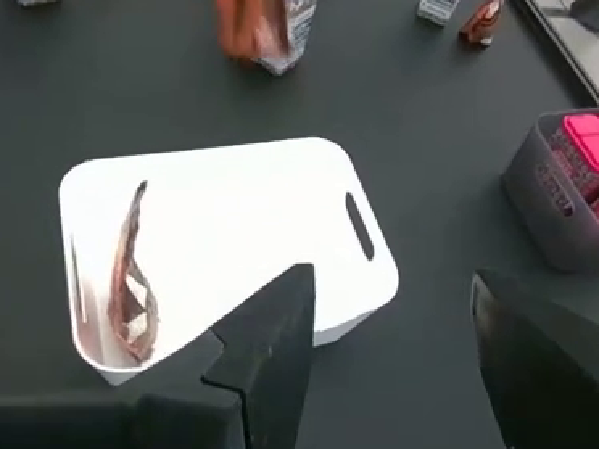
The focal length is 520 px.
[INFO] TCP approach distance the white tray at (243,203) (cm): 27.2
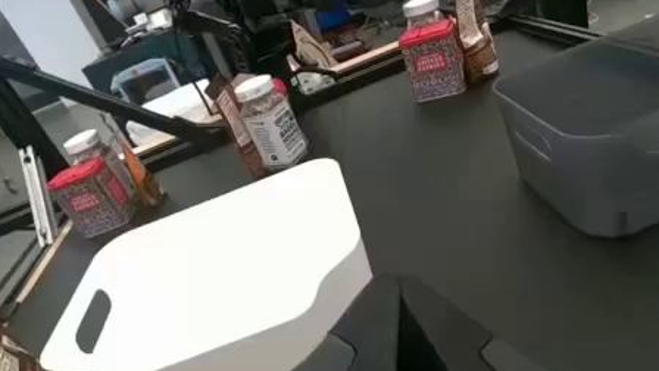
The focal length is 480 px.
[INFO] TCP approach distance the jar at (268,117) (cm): 42.7
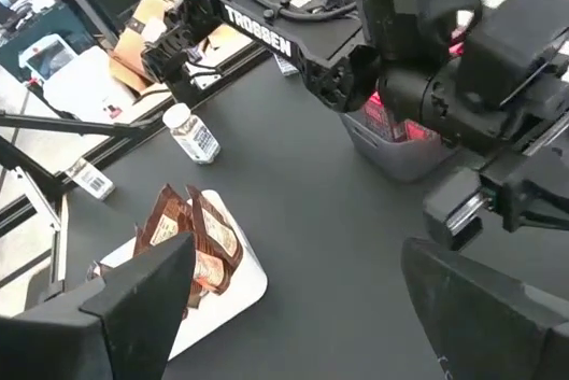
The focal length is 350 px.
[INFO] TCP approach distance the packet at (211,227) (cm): 24.6
